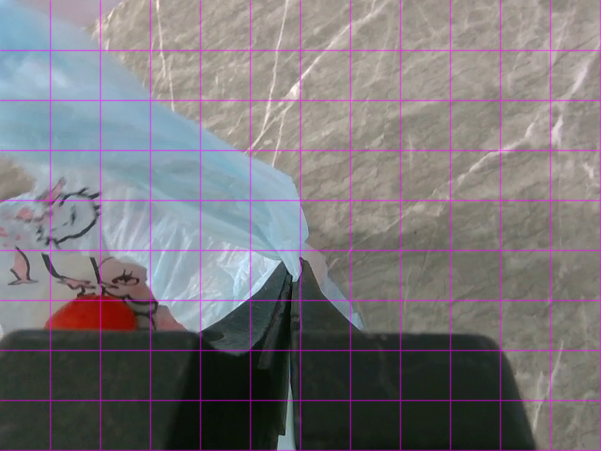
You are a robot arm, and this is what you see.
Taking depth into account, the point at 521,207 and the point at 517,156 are 36 millimetres apart.
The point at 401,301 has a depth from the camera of 257 millimetres.
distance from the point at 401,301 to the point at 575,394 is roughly 107 millimetres
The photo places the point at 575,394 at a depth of 203 millimetres.
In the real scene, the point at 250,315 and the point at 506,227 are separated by 209 millimetres, point to point.
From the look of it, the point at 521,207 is 239 millimetres from the camera.
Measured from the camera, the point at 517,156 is 248 millimetres away.
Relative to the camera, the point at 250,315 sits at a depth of 90 millimetres.
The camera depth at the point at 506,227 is 240 millimetres.
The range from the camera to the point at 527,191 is 240 millimetres.
